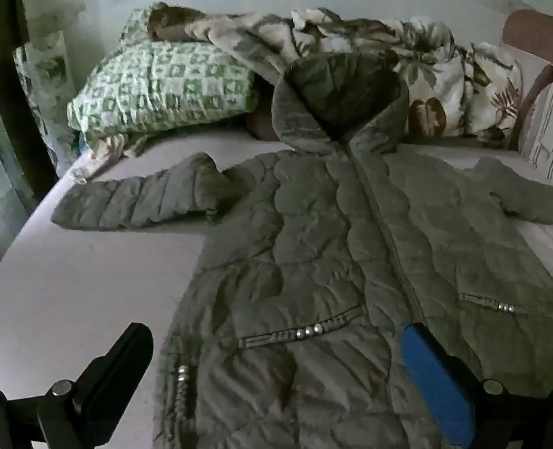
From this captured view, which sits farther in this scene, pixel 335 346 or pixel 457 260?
pixel 457 260

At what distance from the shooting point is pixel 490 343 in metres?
0.244

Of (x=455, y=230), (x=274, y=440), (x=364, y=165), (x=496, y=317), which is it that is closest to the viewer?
(x=274, y=440)

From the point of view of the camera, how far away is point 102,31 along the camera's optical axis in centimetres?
73.8

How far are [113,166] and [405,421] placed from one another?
0.762 metres

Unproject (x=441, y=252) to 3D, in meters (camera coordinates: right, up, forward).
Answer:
(0.233, -0.037, 0.363)

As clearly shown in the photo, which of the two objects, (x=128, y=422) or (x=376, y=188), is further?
(x=376, y=188)

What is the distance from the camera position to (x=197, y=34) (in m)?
0.606

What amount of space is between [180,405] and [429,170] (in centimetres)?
55.1

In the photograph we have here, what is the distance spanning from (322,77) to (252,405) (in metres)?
0.577

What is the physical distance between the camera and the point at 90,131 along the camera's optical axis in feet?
2.105

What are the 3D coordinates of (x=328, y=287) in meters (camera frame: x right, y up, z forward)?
(0.060, -0.072, 0.325)

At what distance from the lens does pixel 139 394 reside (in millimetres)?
241

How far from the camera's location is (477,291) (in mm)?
303

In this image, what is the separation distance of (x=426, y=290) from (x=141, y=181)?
20.86 inches

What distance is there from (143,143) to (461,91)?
34.77 inches

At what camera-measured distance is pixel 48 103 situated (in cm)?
71.5

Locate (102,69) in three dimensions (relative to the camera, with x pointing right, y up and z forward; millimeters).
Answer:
(-494, 453, 643)

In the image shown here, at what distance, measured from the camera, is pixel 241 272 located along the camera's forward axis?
339 millimetres

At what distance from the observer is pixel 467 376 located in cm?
6.5

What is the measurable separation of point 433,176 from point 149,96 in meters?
0.648

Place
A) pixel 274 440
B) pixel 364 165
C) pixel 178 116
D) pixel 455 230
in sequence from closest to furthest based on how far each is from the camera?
pixel 274 440 → pixel 455 230 → pixel 364 165 → pixel 178 116

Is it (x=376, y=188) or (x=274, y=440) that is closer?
(x=274, y=440)
